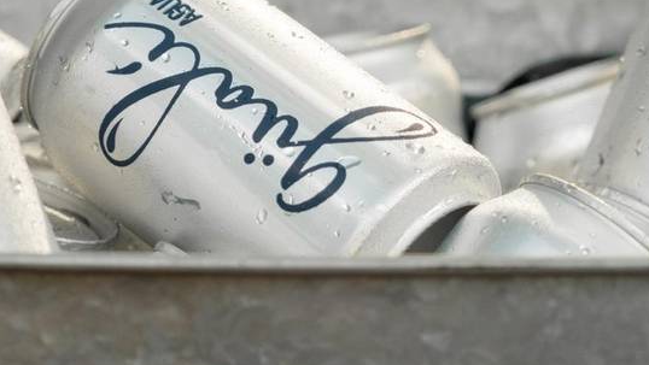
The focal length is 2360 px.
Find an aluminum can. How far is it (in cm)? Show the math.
Pixel: (234, 123)
Edges: (35, 43), (469, 206)
Size in pixels = √((469 − 35)² + (206 − 43)²) = 464 px
Physical size ≈ 11.7 cm
Distance = focal length × physical size / size in pixels = 2360 × 11.7 / 464 = 59.5 cm
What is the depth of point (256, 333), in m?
0.515
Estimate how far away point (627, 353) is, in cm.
51.5
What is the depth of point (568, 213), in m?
0.574
